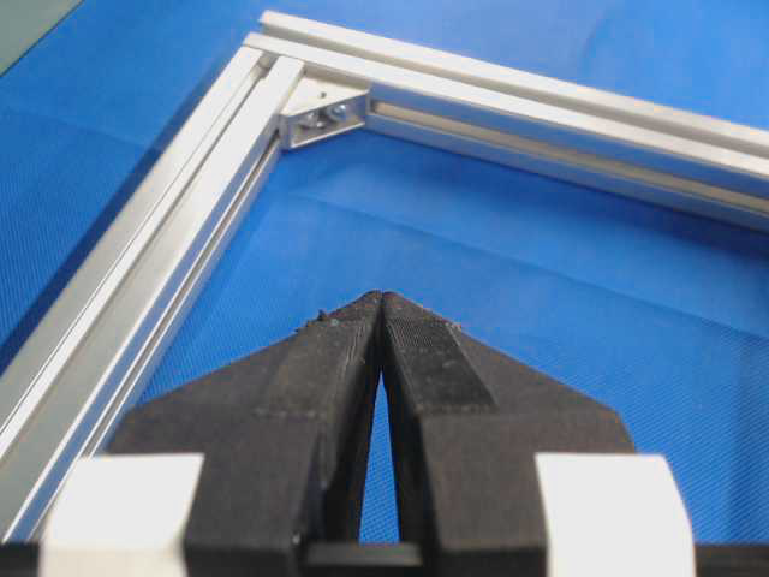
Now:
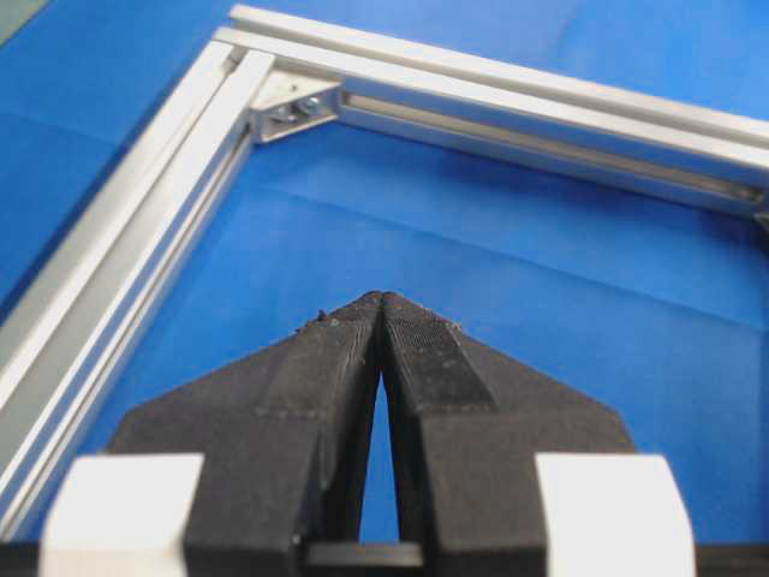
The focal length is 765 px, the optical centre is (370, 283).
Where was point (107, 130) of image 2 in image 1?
[137, 133]
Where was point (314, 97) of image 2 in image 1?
[342, 105]
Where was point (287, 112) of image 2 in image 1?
[316, 119]
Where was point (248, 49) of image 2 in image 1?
[277, 56]
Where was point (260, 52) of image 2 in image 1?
[289, 58]
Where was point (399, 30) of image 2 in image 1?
[424, 39]
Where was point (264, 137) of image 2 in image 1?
[293, 143]
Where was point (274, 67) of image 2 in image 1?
[303, 74]
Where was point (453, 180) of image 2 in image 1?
[478, 189]
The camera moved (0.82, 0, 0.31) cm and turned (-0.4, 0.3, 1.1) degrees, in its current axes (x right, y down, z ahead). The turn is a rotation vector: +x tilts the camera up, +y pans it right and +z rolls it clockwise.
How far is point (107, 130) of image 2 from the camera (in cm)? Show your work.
Match in image 1: (137, 133)
Lens distortion: small
Corrected for the turn = (137, 133) rotated by (0.4, -0.3, -1.1) degrees = (129, 132)
Parallax in x = 129 - 107 = 22 px
Pixels from centre = 129 - 370 = -241 px
Depth = (focal length * move right - pixels from centre * move ahead) / parallax = (765 * 0.82 - (-241) * 0.31) / 22 = (627.3 - (-74.71)) / 22 = 702.01 / 22 = 31.9 cm
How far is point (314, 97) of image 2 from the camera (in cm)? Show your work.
Match in image 1: (342, 105)
Lens distortion: small
Corrected for the turn = (342, 105) rotated by (0.4, -0.3, -1.1) degrees = (334, 100)
Parallax in x = 334 - 314 = 20 px
Pixels from centre = 334 - 370 = -36 px
Depth = (focal length * move right - pixels from centre * move ahead) / parallax = (765 * 0.82 - (-36) * 0.31) / 20 = (627.3 - (-11.16)) / 20 = 638.46 / 20 = 31.9 cm
